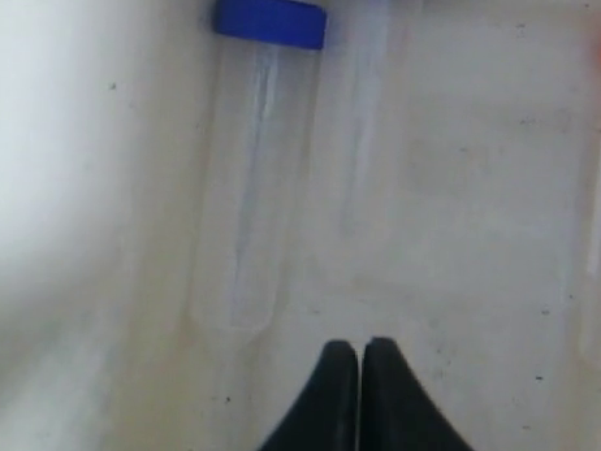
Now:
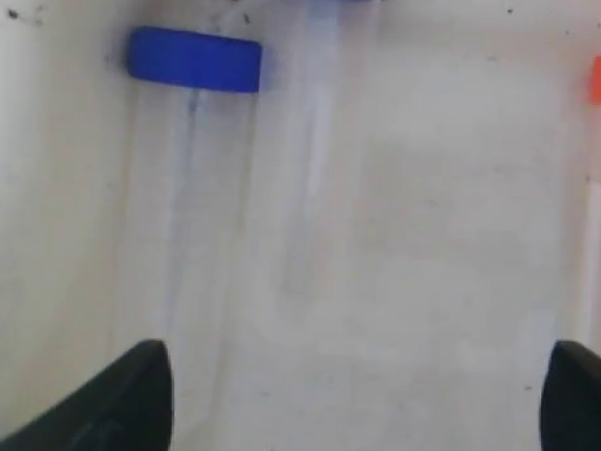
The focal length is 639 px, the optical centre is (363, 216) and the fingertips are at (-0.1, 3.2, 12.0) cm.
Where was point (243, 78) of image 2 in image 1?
[310, 37]
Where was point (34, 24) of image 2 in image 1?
out of view
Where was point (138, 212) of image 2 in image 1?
[219, 151]
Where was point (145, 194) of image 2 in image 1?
[225, 135]
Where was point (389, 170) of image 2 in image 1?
[431, 122]
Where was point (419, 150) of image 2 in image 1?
[457, 105]
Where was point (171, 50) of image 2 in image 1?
[252, 12]
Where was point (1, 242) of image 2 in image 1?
[125, 160]
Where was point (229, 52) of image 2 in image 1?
[299, 15]
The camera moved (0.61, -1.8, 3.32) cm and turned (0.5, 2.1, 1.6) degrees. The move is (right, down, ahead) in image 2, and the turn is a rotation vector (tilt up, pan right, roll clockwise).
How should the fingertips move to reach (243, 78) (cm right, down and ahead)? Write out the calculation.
In image 1: (310, 37)
Lens distortion: small
Corrected for the turn = (310, 37) rotated by (-0.5, -2.1, -1.6) degrees = (282, 44)
Disparity in x = 282 - 243 = 39 px
Pixels from centre = 282 - 363 = -81 px
Depth = (focal length * move right - pixels from centre * move ahead) / disparity = (639 * 0.61 - (-81) * 3.32) / 39 = (389.79 - (-268.92)) / 39 = 658.71 / 39 = 16.9 cm
Right of the camera = (x - centre x) * depth / focal length = (243 - 363) * 16.9 / 639 = -3.2 cm
Down from the camera = (y - centre y) * depth / focal length = (78 - 216) * 16.9 / 639 = -3.6 cm
Offset = (right, down, depth) - fingertips = (-3.2, -3.6, 16.9) - (-0.1, 3.2, 12.0) = (-3.1, -6.8, 4.9) cm
If I closed now, would that point be between the fingertips? no
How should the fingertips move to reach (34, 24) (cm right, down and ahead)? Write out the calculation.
In image 1: out of view, so can't triangulate
Depth: about 13.3 cm
Right of the camera = (x - centre x) * depth / focal length = (34 - 363) * 13.3 / 639 = -6.8 cm
Down from the camera = (y - centre y) * depth / focal length = (24 - 216) * 13.3 / 639 = -4.0 cm
Offset = (right, down, depth) - fingertips = (-6.8, -4.0, 13.3) - (-0.1, 3.2, 12.0) = (-6.7, -7.2, 1.3) cm
If I closed now, would that point be between the fingertips? no
